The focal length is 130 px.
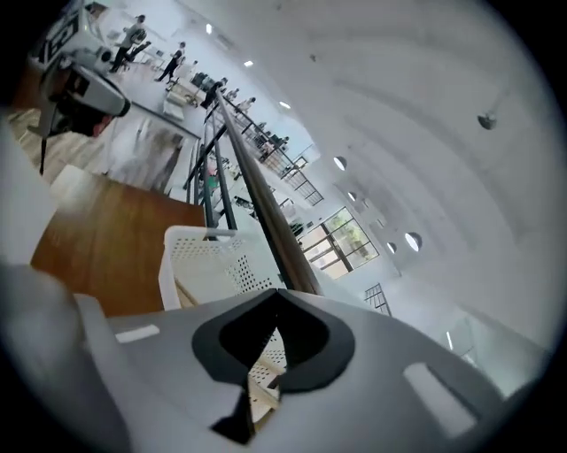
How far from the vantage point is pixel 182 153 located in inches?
60.83

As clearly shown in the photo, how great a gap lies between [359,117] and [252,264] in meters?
4.99

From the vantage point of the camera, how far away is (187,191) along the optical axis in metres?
1.20

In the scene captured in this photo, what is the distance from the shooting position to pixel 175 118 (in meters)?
0.74

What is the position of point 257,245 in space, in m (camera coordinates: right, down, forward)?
(-0.070, 0.068, 0.405)

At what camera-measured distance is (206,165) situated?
1.02 metres

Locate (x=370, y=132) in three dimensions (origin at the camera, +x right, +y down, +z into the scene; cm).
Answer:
(278.3, -280.3, 314.4)

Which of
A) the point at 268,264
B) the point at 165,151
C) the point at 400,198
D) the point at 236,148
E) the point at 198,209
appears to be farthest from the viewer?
the point at 400,198

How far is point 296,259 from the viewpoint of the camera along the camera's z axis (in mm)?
360

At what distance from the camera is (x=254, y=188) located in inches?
19.76

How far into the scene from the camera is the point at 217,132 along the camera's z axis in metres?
1.02

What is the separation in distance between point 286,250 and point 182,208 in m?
0.48

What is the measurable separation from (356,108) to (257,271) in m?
4.92

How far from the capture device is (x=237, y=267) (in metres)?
0.42

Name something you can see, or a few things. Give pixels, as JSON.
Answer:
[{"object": "basket", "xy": [198, 257]}, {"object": "hanger", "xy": [184, 294]}]

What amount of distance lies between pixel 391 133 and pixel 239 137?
158.00 inches

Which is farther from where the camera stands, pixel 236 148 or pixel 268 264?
pixel 236 148

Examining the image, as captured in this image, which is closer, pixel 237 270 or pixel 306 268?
pixel 306 268
